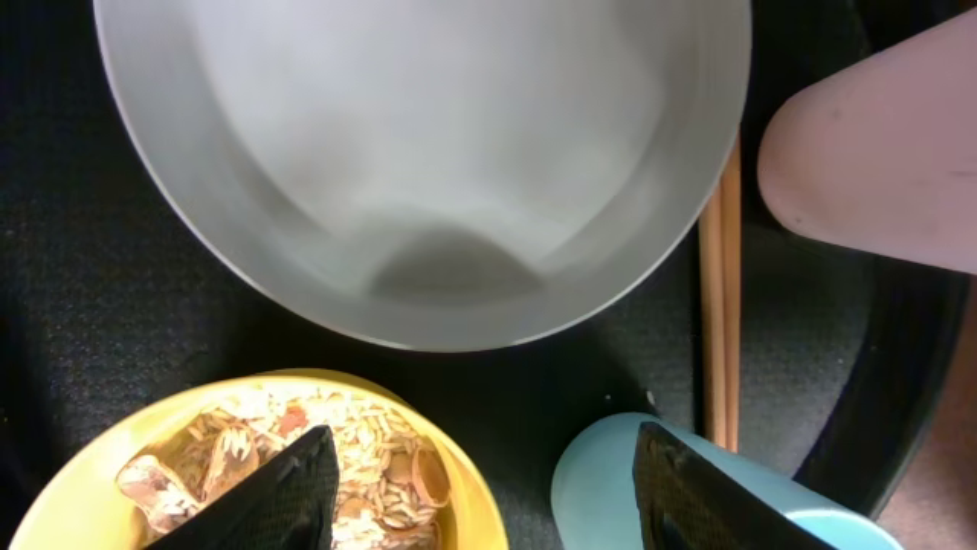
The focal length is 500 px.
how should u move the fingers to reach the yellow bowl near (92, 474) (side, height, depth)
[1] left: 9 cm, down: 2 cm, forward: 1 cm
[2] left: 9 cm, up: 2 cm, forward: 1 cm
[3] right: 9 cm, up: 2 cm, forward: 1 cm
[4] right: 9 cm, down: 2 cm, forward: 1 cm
[1] left: 9 cm, down: 2 cm, forward: 1 cm
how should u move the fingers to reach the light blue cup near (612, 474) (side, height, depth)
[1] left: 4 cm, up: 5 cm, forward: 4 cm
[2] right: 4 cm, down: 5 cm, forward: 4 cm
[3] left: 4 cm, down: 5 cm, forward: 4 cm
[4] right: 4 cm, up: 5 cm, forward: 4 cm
[2] right: 4 cm, down: 5 cm, forward: 4 cm
